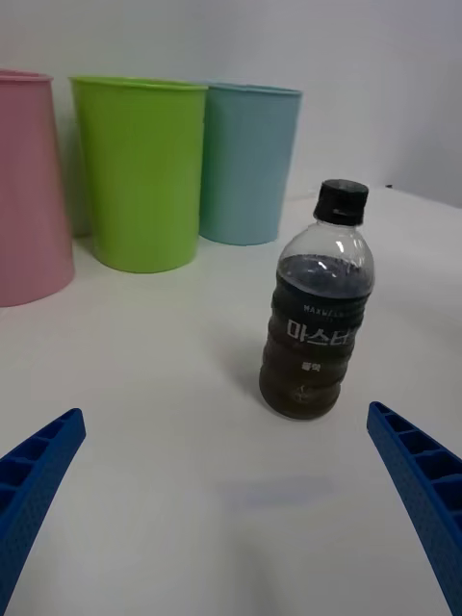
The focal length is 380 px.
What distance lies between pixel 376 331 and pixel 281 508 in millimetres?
249

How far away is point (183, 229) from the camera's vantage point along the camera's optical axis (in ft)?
1.656

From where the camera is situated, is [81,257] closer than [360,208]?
No

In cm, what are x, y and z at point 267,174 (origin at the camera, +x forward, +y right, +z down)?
(55.8, 5.5, -20.0)

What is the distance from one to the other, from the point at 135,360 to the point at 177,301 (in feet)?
0.377

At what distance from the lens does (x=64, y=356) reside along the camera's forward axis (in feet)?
1.180

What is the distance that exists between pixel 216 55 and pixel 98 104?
26.8 centimetres

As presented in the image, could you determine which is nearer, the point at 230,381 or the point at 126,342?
the point at 230,381

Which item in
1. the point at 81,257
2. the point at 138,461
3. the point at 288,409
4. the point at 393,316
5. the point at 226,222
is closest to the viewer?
the point at 138,461

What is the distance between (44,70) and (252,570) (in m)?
0.564

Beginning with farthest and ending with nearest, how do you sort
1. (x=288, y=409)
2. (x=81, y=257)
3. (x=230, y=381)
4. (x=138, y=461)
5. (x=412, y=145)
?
(x=412, y=145) → (x=81, y=257) → (x=230, y=381) → (x=288, y=409) → (x=138, y=461)

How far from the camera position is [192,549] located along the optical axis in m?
0.219

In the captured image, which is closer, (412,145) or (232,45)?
(232,45)

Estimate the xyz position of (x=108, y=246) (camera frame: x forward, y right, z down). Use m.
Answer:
(0.500, -0.161, -0.084)

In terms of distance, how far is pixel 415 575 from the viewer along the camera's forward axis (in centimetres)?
21.4

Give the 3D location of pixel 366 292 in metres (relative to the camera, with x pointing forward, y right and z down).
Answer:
(0.252, 0.091, -0.012)

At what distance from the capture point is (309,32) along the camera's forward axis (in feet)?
2.112

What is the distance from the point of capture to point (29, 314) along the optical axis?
41.3cm

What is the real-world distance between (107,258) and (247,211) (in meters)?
0.221

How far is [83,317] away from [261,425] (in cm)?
23.4

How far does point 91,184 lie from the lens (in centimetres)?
46.7

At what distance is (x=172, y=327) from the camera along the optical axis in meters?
0.411

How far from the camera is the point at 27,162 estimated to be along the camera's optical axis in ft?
1.201
